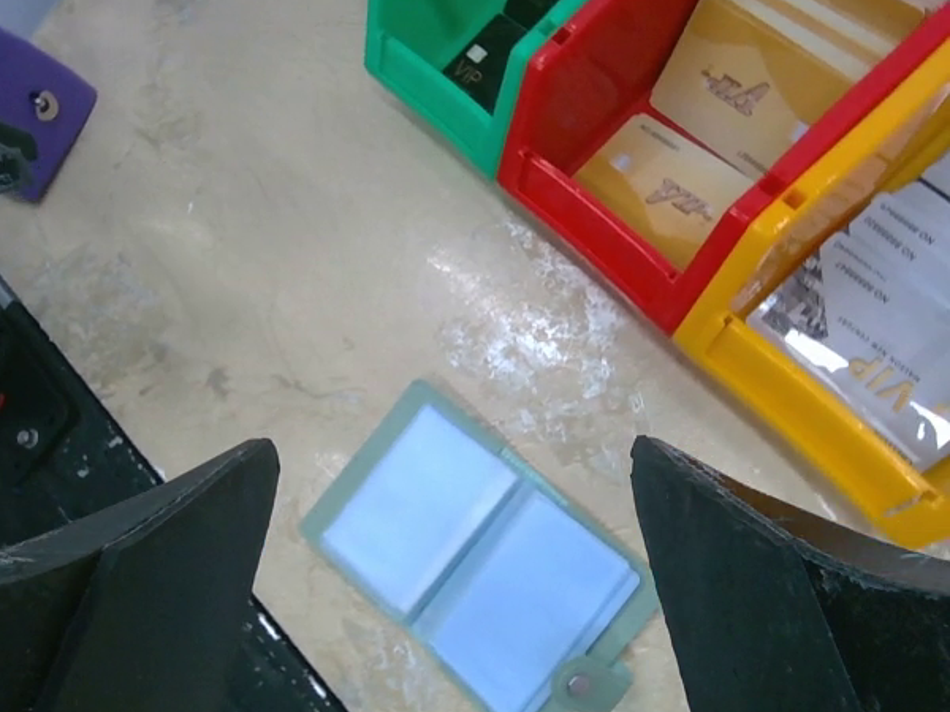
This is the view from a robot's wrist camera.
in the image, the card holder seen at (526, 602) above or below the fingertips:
Below
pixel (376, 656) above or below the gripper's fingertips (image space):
Below
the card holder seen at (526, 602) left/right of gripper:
Right
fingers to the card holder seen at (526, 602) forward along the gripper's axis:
24 millimeters
